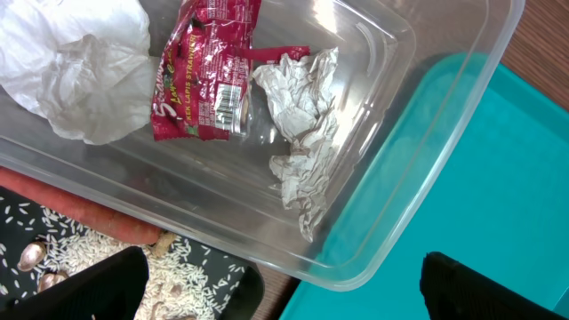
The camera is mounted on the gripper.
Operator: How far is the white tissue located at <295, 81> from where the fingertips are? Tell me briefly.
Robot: 14.6 centimetres in a straight line.
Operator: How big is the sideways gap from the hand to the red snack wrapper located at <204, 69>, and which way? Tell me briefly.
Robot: Just about 5.5 centimetres to the left.
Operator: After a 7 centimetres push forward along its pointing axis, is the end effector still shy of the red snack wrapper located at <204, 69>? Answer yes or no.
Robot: yes
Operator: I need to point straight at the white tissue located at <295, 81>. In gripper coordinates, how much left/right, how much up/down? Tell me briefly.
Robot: It's 0.8 centimetres to the right and 3.2 centimetres up.
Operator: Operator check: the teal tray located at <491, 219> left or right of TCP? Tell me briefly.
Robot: My answer: right.
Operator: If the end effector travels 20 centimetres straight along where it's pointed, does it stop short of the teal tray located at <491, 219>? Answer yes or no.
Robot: no
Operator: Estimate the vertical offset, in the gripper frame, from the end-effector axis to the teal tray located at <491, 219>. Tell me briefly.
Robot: Go 10.5 centimetres down.
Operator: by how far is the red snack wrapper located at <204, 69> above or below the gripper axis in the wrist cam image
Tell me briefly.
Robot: Go 4.1 centimetres up.
